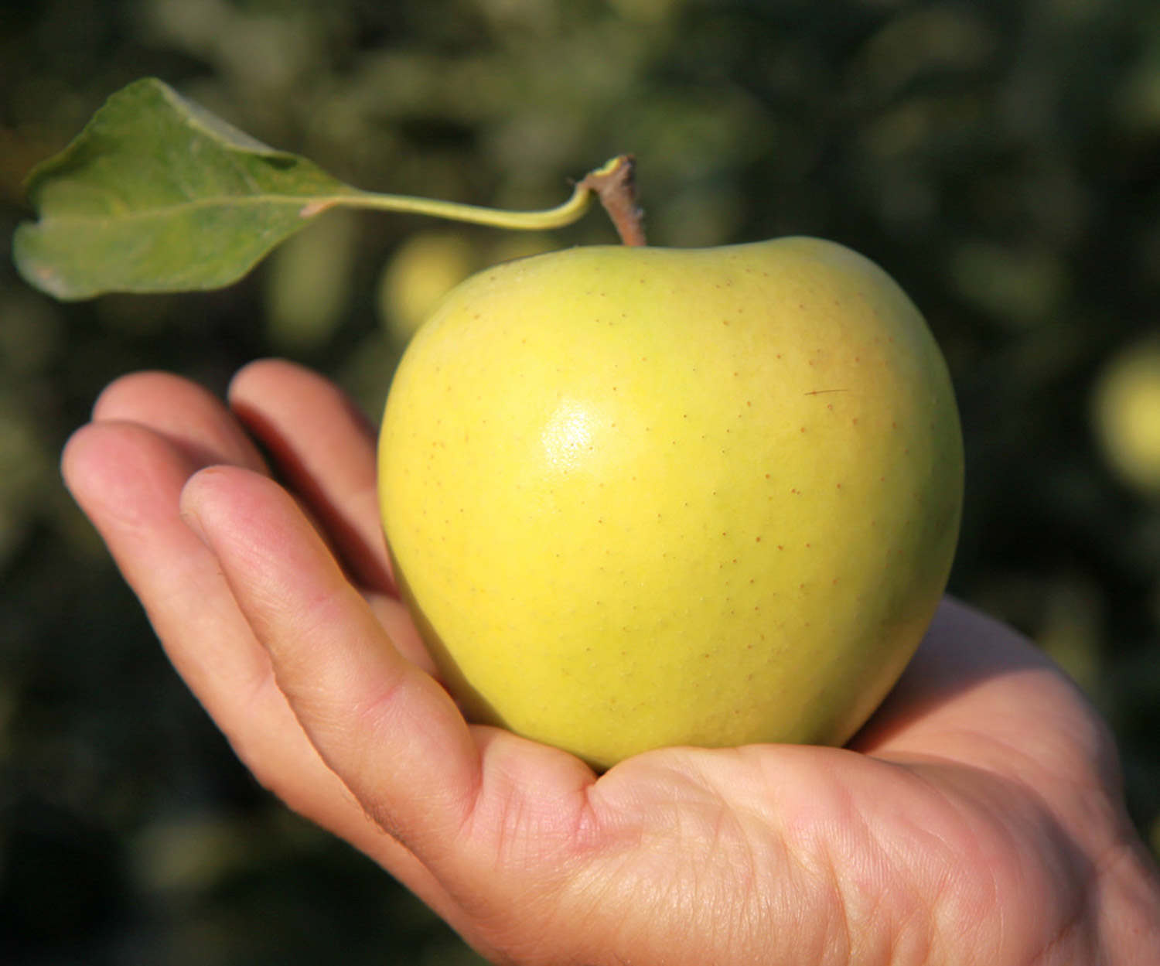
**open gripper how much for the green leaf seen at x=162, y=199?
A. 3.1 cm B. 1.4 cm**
A.

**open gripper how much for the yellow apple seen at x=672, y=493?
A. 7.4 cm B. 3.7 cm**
A.

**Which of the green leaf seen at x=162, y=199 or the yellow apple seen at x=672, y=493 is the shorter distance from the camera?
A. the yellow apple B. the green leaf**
A.

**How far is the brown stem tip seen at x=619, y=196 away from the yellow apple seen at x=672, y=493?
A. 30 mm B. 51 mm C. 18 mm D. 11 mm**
B.

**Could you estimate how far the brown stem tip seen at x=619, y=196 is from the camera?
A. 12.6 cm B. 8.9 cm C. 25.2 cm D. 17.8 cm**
C.

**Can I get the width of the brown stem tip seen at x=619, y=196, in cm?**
0.5 cm.

